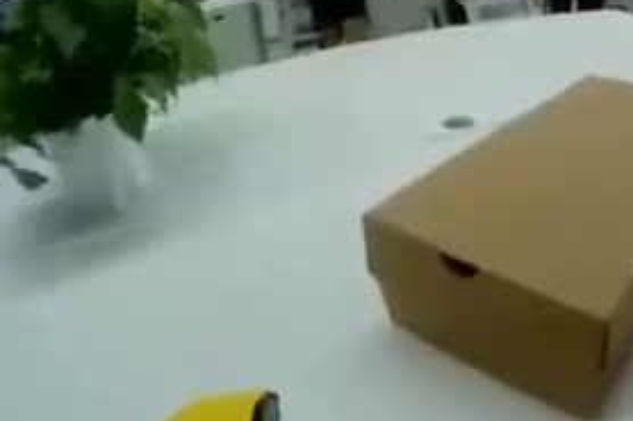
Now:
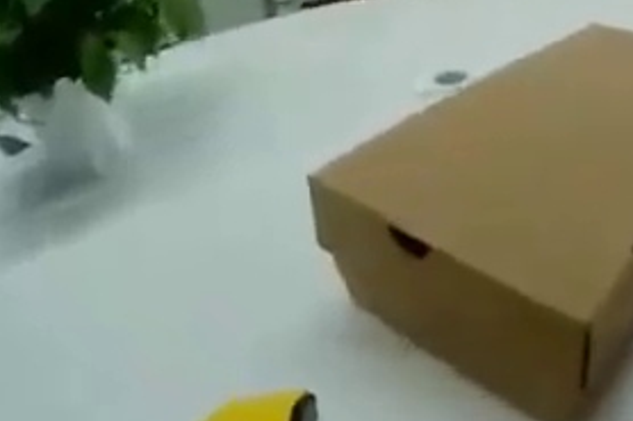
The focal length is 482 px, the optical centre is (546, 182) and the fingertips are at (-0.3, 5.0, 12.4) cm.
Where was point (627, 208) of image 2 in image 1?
[629, 232]
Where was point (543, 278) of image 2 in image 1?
[568, 285]
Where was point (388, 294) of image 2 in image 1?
[423, 311]
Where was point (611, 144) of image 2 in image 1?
[615, 184]
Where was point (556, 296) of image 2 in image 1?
[580, 299]
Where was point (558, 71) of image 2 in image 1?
[565, 121]
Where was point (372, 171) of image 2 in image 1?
[419, 210]
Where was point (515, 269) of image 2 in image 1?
[547, 282]
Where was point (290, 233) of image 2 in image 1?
[322, 266]
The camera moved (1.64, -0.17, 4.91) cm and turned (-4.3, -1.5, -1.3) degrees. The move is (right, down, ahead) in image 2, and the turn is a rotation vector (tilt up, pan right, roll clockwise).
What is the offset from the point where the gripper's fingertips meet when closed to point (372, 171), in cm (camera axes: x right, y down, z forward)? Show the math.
In image 1: (419, 210)
Lens distortion: too large to triangulate
Depth ≈ 21.7 cm
Right of the camera ≈ -8.2 cm
Down from the camera ≈ -0.5 cm
From the fingertips = (right, down, depth) - fingertips = (-8.2, -0.5, 21.7) - (-0.3, 5.0, 12.4) = (-7.9, -5.5, 9.3) cm
Between the fingers? no
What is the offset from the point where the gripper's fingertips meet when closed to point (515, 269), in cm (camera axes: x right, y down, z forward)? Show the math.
In image 1: (547, 282)
Lens distortion: small
Corrected for the turn = (547, 282) rotated by (4.3, 1.5, 1.3) degrees = (558, 245)
Disparity in x = 558 - 515 = 43 px
Pixels from centre = 558 - 546 = 12 px
Depth = (focal length * move right - pixels from centre * move ahead) / disparity = (482 * 1.64 - 12 * 4.91) / 43 = (790.48 - 58.92) / 43 = 731.56 / 43 = 17.0 cm
Right of the camera = (x - centre x) * depth / focal length = (515 - 546) * 17.0 / 482 = -1.1 cm
Down from the camera = (y - centre y) * depth / focal length = (269 - 182) * 17.0 / 482 = 3.1 cm
From the fingertips = (right, down, depth) - fingertips = (-1.1, 3.1, 17.0) - (-0.3, 5.0, 12.4) = (-0.8, -1.9, 4.6) cm
Between the fingers? no
